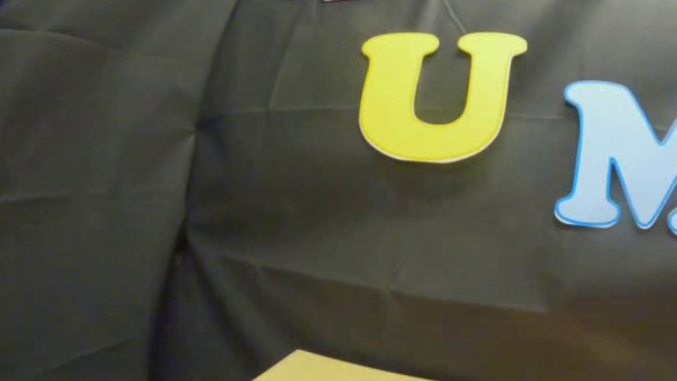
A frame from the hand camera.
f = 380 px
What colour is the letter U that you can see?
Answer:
Yellow
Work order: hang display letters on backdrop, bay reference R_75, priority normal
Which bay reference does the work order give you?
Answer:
R_75
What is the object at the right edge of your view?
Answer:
A cut-out letter M
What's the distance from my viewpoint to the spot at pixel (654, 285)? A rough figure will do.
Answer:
472 mm from the camera.
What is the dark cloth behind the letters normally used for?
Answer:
As a backdrop or covering
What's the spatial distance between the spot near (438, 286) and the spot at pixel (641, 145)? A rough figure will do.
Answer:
It's about 517 mm.
